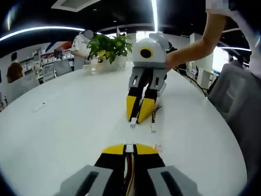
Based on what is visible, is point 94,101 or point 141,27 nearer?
point 94,101

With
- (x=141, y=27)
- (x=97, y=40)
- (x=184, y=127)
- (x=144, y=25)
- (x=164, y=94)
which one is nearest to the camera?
(x=184, y=127)

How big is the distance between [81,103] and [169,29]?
19.449 ft

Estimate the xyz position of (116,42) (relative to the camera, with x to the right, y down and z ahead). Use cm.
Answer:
(-9.7, -40.1, 58.4)

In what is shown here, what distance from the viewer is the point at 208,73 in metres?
2.588

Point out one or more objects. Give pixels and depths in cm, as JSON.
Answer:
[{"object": "small white JST connector", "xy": [129, 147], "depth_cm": 11.0}]

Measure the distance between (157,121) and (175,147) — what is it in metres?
0.067

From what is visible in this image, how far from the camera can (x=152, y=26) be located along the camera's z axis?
4316 millimetres

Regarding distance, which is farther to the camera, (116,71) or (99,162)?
(116,71)

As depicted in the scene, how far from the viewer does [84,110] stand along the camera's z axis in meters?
0.208

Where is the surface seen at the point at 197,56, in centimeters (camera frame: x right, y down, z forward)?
(23.9, -15.3, 24.7)

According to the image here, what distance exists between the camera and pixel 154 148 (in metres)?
0.117

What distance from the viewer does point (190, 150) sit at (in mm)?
103

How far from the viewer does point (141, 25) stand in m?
4.081

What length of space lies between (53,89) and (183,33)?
6308 millimetres

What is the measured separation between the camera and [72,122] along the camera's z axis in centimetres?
16.5

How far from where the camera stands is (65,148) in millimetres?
104

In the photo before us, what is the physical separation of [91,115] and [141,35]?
609.0 centimetres
